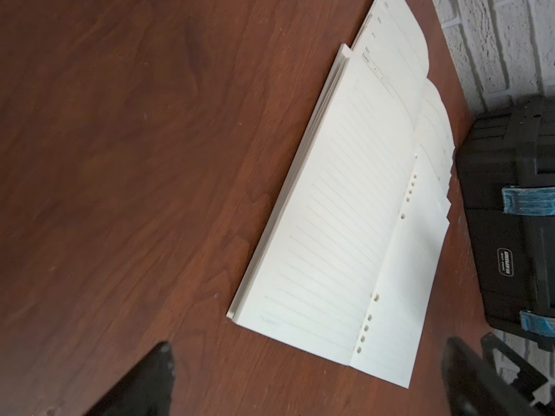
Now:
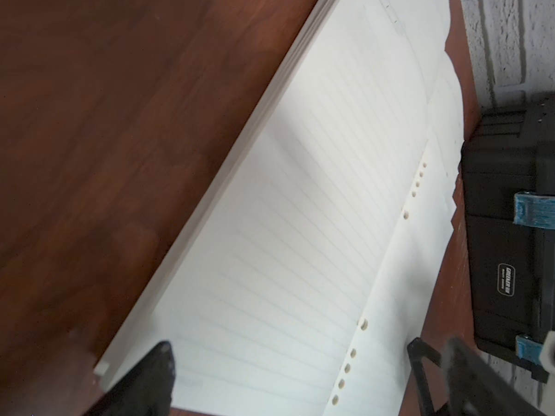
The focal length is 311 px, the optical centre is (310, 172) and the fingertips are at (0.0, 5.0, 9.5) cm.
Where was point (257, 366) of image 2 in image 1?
[309, 318]
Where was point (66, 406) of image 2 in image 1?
[215, 333]
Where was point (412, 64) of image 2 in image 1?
[398, 103]
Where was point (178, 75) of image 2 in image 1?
[252, 152]
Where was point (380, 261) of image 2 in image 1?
[385, 251]
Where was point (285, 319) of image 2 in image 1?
[324, 291]
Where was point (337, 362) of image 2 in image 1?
[358, 322]
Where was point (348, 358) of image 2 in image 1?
[366, 321]
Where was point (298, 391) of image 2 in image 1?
[335, 338]
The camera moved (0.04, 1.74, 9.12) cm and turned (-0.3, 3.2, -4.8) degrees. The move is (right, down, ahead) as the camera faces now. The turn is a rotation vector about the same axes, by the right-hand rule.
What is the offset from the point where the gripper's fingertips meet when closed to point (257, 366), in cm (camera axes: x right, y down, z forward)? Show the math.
Match in image 1: (309, 318)
Lens distortion: small
Corrected for the turn = (309, 318) rotated by (0.3, -3.2, 4.8) degrees = (279, 315)
Disparity in y = 315 - 366 = -51 px
Pixels from centre = 315 - 172 = 143 px
Depth = (focal length * move down - pixels from centre * move ahead) / disparity = (311 * 1.74 - 143 * 9.12) / (-51) = (541.14 - 1304.16) / (-51) = -763.02 / (-51) = 15.0 cm
Right of the camera ~ -2.5 cm
Down from the camera ~ 8.8 cm
From the fingertips = (right, down, depth) - fingertips = (-2.5, 8.8, 15.0) - (0.0, 5.0, 9.5) = (-2.5, 3.8, 5.5) cm
Would closing now pinch that exact spot? no
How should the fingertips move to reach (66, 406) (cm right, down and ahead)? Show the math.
Match in image 1: (215, 333)
Lens distortion: small
Corrected for the turn = (215, 333) rotated by (0.3, -3.2, 4.8) degrees = (183, 325)
Disparity in x = 183 - 66 = 117 px
Pixels from centre = 183 - 310 = -127 px
Depth = (focal length * move right - pixels from centre * move ahead) / disparity = (311 * 0.04 - (-127) * 9.12) / 117 = (12.44 - (-1158.24)) / 117 = 1170.68 / 117 = 10.0 cm
Right of the camera ~ -7.9 cm
Down from the camera ~ 7.1 cm
From the fingertips = (right, down, depth) - fingertips = (-7.9, 7.1, 10.0) - (0.0, 5.0, 9.5) = (-7.9, 2.1, 0.5) cm
Would closing now pinch that exact spot? no
